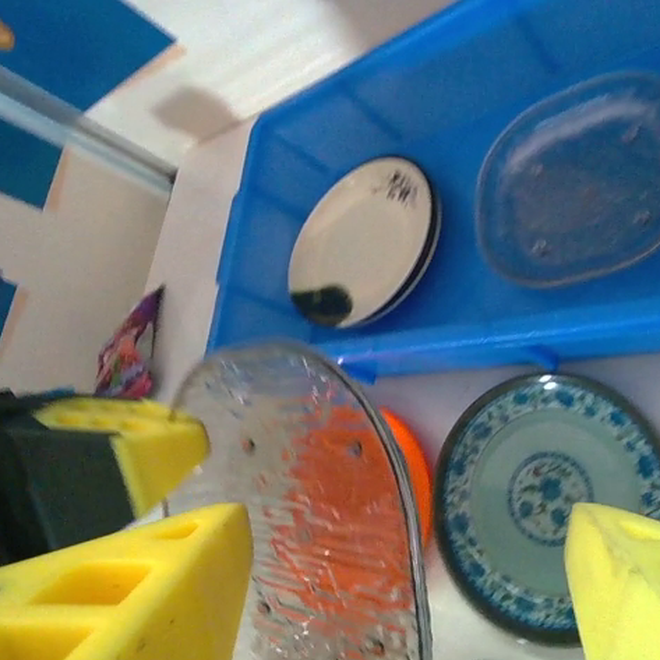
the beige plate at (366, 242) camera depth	0.463 meters
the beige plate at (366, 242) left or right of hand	left
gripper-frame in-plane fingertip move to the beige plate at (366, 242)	0.035 meters left, then 0.066 meters down
